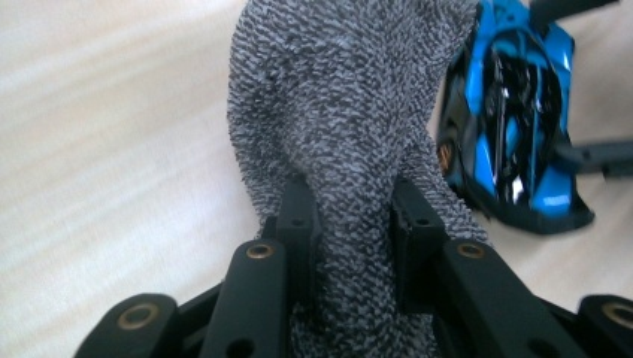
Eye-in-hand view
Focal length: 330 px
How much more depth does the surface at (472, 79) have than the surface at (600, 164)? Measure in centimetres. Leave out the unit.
3

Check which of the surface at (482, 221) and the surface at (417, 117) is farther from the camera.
surface at (482, 221)

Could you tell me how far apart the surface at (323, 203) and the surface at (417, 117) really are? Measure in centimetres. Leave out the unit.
4

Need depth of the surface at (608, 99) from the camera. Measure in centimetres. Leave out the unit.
21

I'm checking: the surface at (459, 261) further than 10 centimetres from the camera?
No.

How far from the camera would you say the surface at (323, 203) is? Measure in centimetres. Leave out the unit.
7

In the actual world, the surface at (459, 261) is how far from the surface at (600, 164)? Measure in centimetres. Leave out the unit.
12

